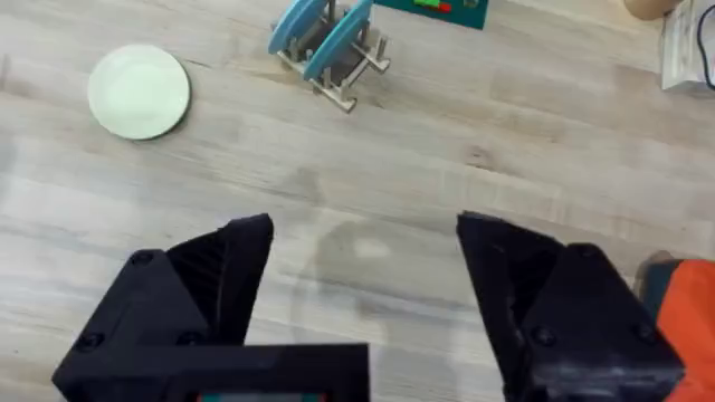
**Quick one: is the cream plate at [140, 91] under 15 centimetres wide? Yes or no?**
yes

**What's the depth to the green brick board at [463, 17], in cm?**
52.8 centimetres

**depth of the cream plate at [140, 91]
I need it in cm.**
49.0 centimetres

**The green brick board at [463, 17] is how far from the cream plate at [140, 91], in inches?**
16.2 inches

